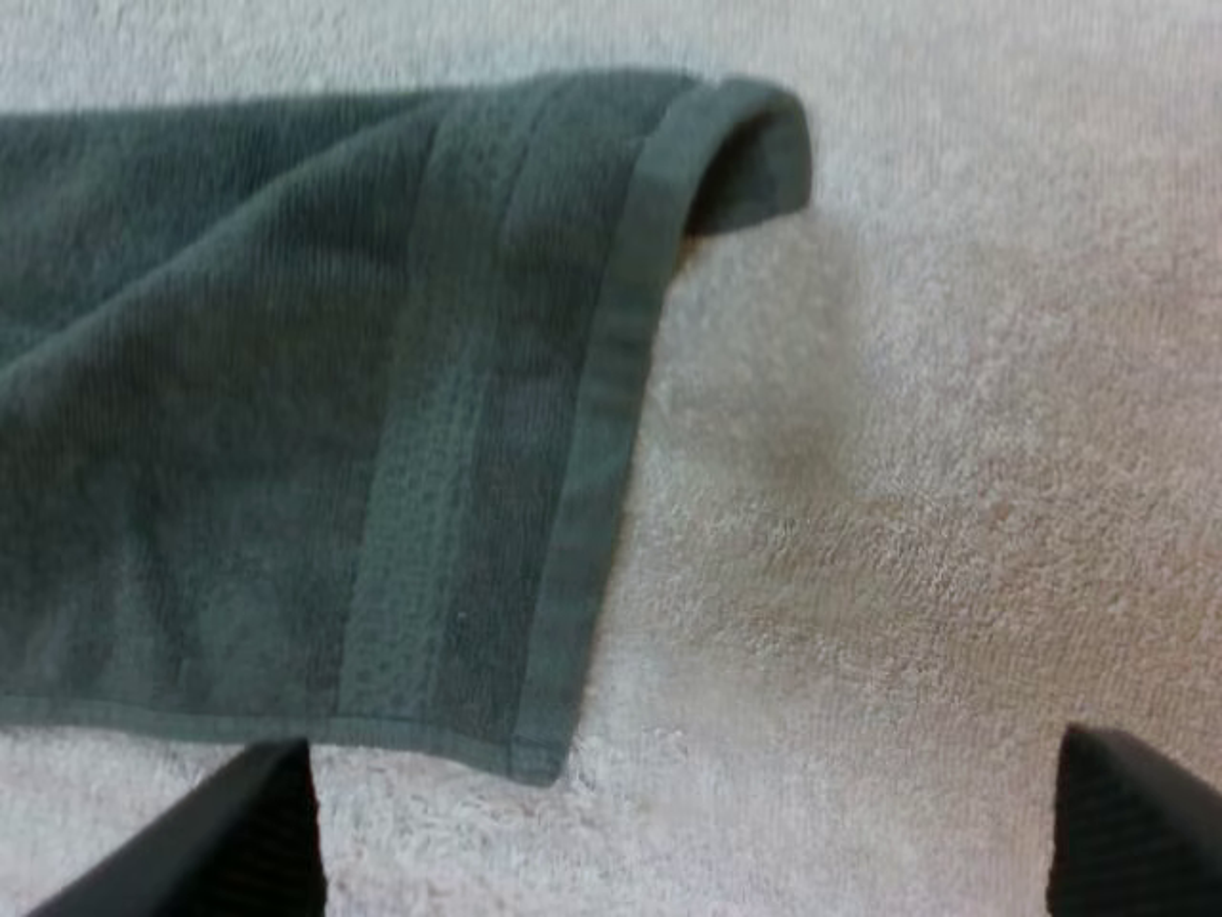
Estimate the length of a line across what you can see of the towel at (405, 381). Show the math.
Real size ≈ 18.8 cm
Edge pixels: (405, 94), (405, 747)
Size in the image = 747 - 94 = 653 px
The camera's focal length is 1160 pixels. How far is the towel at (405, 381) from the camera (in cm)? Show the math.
Distance = focal length · real size / size in the image = 1160 · 18.8 / 653 = 33.4 cm
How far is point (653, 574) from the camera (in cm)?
33.7
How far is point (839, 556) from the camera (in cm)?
33.5
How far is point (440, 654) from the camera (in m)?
0.335
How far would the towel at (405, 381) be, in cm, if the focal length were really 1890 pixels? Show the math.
Distance = focal length · real size / size in the image = 1890 · 18.8 / 653 = 54.4 cm
